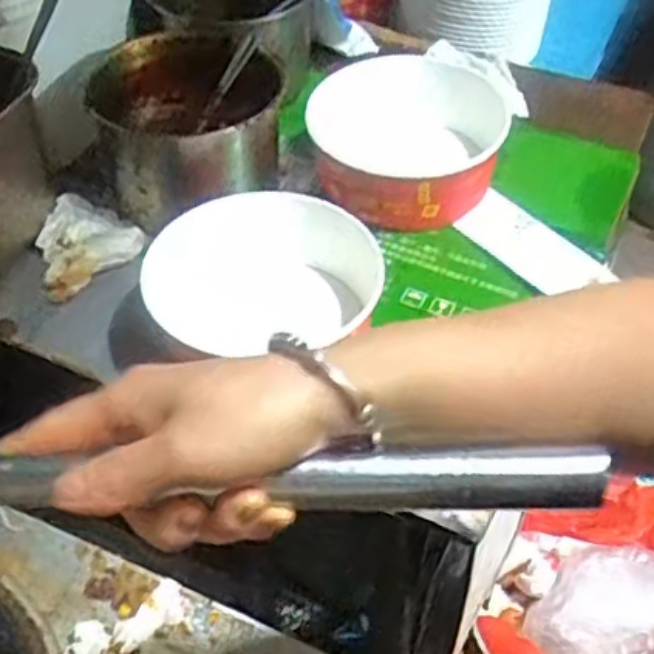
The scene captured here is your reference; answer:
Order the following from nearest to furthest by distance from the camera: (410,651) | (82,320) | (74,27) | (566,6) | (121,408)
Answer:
(121,408)
(82,320)
(74,27)
(410,651)
(566,6)

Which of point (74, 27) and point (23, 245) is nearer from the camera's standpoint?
point (23, 245)

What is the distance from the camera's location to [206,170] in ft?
2.123

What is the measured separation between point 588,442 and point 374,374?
9.1 cm

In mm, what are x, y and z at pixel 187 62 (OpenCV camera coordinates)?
(-106, -200, 683)

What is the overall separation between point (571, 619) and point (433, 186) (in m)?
0.550

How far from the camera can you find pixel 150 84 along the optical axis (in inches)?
27.77

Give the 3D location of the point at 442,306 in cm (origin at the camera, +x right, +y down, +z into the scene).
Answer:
(8.4, -1.4, 64.1)

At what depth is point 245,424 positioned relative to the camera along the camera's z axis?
1.038 feet

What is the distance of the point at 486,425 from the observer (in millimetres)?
337

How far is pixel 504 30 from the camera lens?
1238mm

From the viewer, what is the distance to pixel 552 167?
75.1 centimetres

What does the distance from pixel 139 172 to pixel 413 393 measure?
0.385 meters

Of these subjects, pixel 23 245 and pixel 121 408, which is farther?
pixel 23 245

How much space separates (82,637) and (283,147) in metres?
0.422

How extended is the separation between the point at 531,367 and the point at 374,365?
60 millimetres

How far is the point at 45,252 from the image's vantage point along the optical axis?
66.7cm

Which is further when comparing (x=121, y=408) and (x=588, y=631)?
(x=588, y=631)

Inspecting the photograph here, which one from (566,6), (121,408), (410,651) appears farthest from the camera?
(566,6)

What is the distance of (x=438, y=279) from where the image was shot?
0.660 metres

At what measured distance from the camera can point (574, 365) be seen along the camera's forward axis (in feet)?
1.098

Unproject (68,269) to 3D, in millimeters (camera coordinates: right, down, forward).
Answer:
(-190, -42, 649)

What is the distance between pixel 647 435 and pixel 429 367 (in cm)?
9.1
